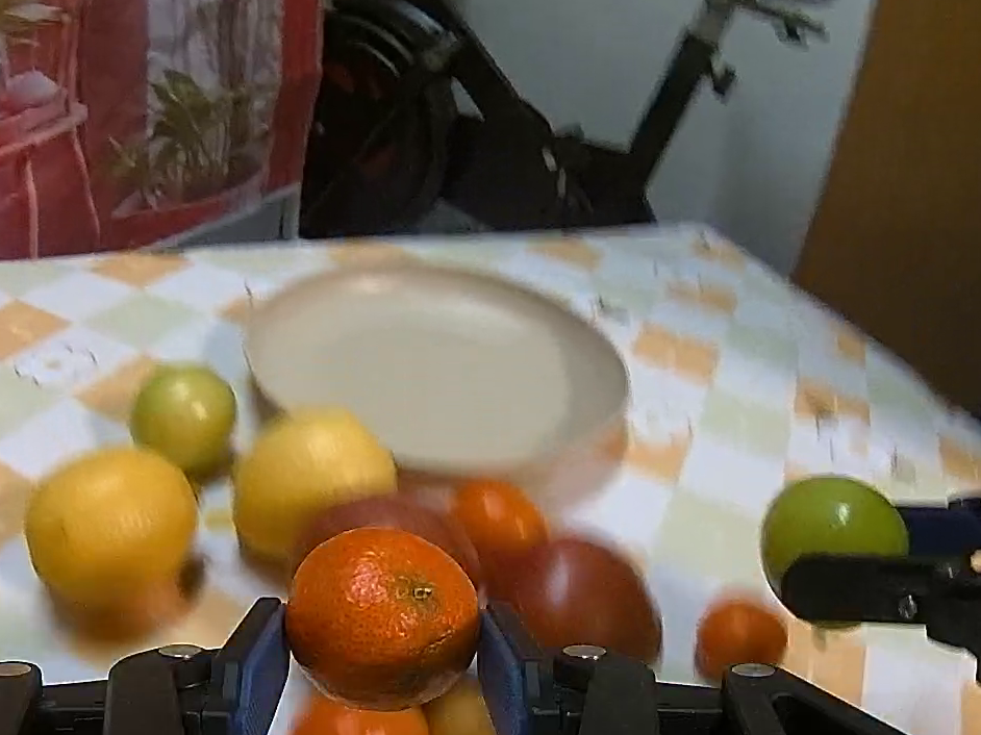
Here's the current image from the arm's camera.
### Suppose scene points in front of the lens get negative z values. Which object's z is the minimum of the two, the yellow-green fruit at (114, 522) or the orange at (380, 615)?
the yellow-green fruit

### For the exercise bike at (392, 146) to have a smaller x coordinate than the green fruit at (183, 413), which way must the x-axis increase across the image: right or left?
left

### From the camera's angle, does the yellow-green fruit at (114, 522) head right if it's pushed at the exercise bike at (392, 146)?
yes

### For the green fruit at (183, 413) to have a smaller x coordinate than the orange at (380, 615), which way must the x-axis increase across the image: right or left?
right

